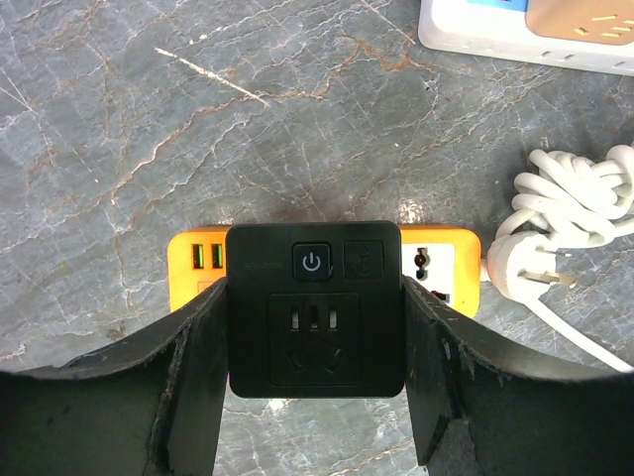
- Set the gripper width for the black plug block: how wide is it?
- I'd put it at 2.3 inches.
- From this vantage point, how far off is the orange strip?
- Looks like 7.4 inches.
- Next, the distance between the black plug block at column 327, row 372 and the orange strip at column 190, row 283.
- I'd say 3.6 inches.
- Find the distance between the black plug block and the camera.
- That's 5.0 inches.
